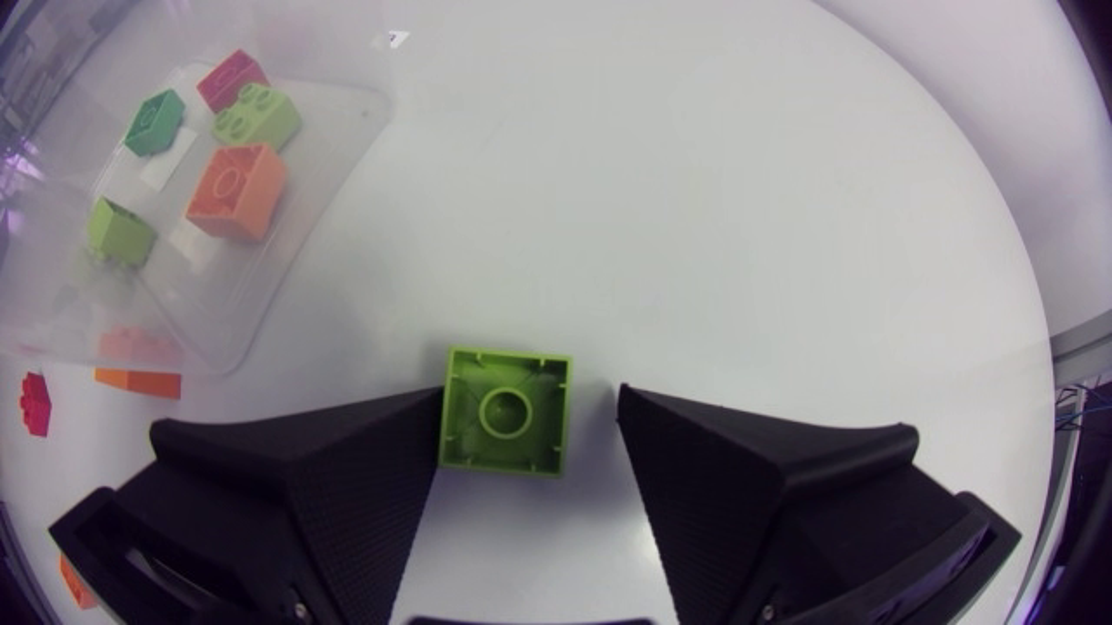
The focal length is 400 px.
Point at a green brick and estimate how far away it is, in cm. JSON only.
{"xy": [504, 419], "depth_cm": 10.2}
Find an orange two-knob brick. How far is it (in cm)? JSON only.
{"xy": [230, 210], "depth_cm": 10.5}
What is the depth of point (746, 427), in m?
0.06
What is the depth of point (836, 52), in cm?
19.9
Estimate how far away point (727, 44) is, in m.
0.18
